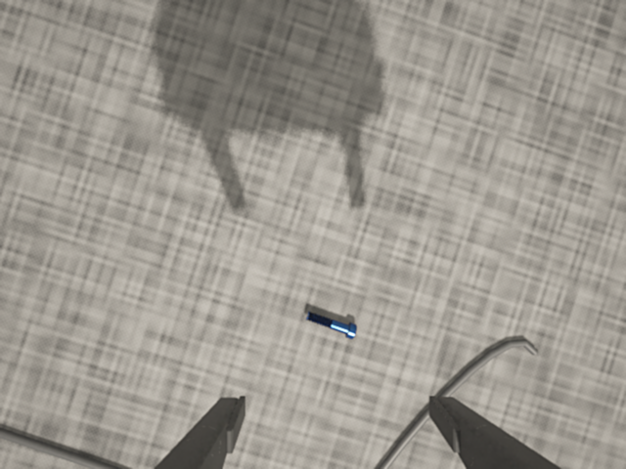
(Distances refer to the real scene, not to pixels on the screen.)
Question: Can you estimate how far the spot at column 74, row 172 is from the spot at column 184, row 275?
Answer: 3.4 inches

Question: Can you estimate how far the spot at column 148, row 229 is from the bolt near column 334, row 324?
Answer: 4.8 inches

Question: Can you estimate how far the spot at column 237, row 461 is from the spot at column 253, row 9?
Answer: 10.5 inches

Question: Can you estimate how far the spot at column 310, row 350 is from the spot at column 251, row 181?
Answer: 4.2 inches

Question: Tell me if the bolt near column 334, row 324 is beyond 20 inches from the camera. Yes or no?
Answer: No

